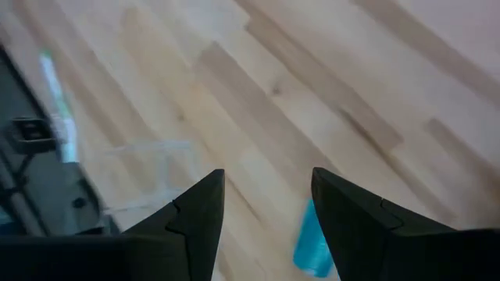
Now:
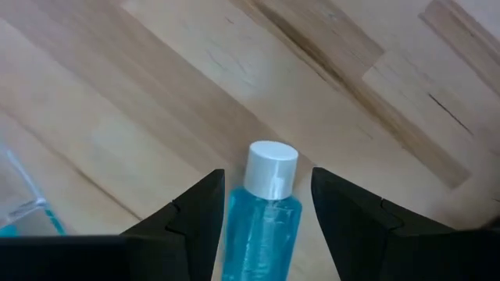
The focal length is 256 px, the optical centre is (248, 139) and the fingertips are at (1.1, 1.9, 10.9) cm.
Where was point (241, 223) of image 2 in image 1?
[311, 227]
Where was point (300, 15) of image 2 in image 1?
[360, 116]
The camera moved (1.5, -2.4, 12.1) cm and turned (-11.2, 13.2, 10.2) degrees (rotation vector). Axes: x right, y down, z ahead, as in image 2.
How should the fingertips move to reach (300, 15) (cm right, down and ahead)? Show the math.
Match in image 1: (360, 116)
Lens distortion: small
With the camera's turn undone = (360, 116) rotated by (11.2, -13.2, -10.2) degrees = (289, 53)
Disparity in y = 53 − 15 = 38 px
Pixels from centre = 53 − 139 = -86 px
Depth = (focal length × move down − pixels from centre × move ahead) ÷ disparity = (256 × (-2.4) − (-86) × 12.1) ÷ 38 = (-614.4 − (-1040.6)) ÷ 38 = 426.2 ÷ 38 = 11.2 cm
Right of the camera = (x − centre x) × depth ÷ focal length = (300 − 248) × 11.2 ÷ 256 = 2.3 cm
Down from the camera = (y − centre y) × depth ÷ focal length = (15 − 139) × 11.2 ÷ 256 = -5.4 cm
Offset = (right, down, depth) − fingertips = (2.3, -5.4, 11.2) − (1.1, 1.9, 10.9) = (1.2, -7.3, 0.3) cm
Would the fingertips close on that exact spot? no
